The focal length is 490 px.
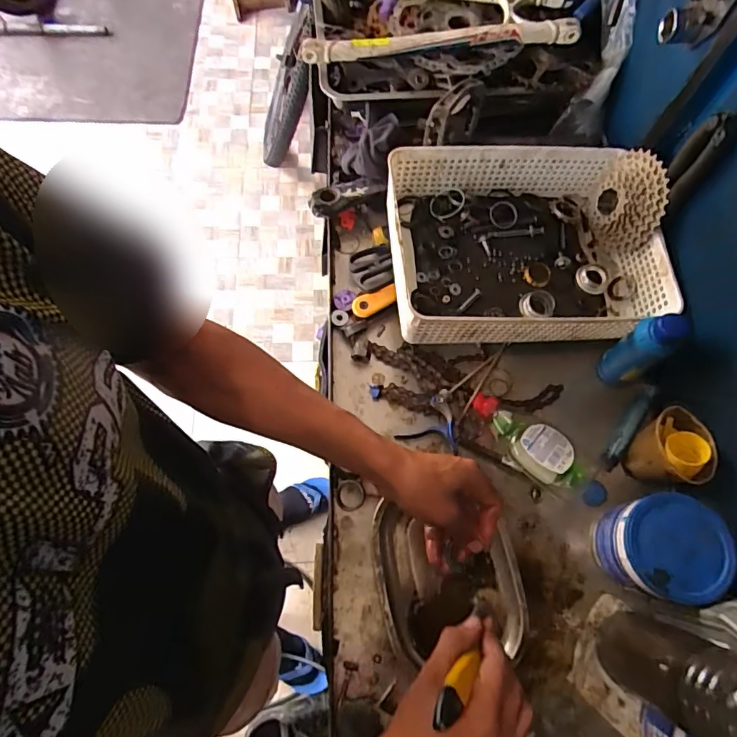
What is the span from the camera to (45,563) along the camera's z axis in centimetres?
24.2

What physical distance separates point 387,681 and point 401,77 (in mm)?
773

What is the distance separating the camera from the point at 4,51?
179.0 cm

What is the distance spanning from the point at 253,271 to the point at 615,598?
4.661 feet

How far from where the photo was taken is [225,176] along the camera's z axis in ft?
5.850

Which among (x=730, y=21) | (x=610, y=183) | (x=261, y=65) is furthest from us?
(x=261, y=65)

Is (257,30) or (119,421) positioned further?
(257,30)

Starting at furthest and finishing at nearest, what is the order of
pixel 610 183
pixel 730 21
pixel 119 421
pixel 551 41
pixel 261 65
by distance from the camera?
pixel 261 65 → pixel 551 41 → pixel 610 183 → pixel 730 21 → pixel 119 421

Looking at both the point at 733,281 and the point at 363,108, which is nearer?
the point at 733,281

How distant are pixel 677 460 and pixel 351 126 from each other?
66.0 centimetres

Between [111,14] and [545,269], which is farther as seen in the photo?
[111,14]

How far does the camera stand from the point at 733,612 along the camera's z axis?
1.443 ft

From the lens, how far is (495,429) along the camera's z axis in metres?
0.618

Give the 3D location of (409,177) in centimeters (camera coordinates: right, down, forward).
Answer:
(5.5, -25.8, 65.5)

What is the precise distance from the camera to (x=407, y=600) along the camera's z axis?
552 millimetres

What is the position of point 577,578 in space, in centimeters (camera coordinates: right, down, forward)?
(23.9, 24.1, 55.6)

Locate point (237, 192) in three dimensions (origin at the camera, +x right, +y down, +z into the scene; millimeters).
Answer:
(-473, -636, 1754)

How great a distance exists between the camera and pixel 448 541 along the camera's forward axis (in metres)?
0.490

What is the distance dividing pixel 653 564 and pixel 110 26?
8.159 ft

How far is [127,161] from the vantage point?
1802 mm

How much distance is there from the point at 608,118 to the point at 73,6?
225.3 centimetres

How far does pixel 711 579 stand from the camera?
46.9cm

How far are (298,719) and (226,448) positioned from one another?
0.915 m
